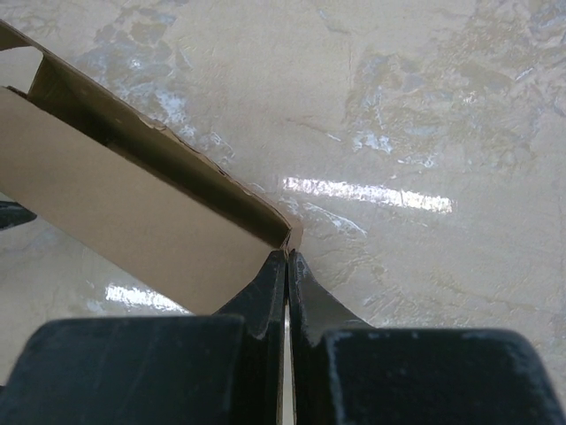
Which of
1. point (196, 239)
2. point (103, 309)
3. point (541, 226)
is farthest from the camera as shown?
point (103, 309)

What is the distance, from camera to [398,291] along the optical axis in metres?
0.254

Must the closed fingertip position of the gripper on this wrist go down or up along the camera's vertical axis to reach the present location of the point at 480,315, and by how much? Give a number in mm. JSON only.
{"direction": "down", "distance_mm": 53}

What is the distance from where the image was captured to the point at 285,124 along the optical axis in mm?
268

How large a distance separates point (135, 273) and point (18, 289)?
0.592 feet

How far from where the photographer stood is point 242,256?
170 mm

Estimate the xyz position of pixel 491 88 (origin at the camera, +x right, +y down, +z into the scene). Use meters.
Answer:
(0.151, -0.097, 0.258)

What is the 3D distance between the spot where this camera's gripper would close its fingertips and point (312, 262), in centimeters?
11.4

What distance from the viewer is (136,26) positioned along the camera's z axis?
11.11 inches

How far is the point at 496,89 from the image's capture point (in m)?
0.258

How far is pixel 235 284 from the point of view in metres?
0.169

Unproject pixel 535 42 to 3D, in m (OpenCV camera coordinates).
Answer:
(0.184, -0.131, 0.258)

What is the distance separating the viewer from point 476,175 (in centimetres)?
25.5

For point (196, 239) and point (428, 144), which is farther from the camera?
point (428, 144)

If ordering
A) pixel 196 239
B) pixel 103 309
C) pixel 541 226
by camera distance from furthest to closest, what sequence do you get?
pixel 103 309 → pixel 541 226 → pixel 196 239

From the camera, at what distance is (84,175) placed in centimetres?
17.6

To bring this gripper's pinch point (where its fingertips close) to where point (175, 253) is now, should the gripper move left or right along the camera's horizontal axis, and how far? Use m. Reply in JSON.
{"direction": "left", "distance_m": 0.055}

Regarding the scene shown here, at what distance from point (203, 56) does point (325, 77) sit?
98mm

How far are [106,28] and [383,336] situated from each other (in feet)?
1.121

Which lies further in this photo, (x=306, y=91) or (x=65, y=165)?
(x=306, y=91)

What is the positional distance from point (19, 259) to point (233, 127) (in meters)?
0.203

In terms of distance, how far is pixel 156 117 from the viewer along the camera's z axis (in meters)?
0.276

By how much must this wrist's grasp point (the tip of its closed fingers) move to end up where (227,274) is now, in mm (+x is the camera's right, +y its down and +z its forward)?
(-29, 10, 20)

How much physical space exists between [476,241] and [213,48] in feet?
0.821

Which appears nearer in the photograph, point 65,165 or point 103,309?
point 65,165

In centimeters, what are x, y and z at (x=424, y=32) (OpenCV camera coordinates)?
(10.4, -14.2, 26.4)

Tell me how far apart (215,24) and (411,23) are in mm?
154
